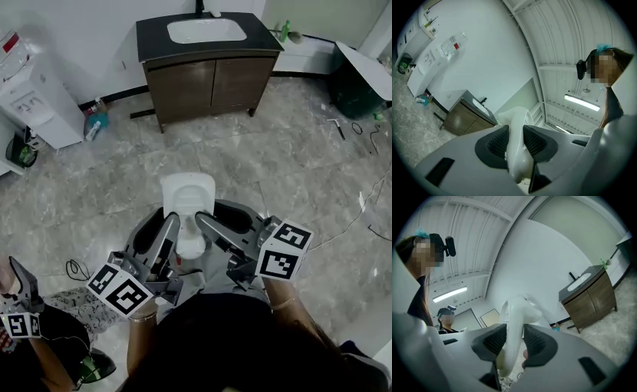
Let me know how far beyond the vanity at (464, 113) the spot at pixel (484, 117) sits along the viewing direction. I need it in millimeters. Number only.
204

how far apart the spot at pixel (496, 68) and the vanity at (464, 113)
I need it in millimeters. Number only.
1009

What's the length of the vector from the spot at pixel (478, 93) to the spot at pixel (524, 96)? I need it in millimeters. Number only.
1504

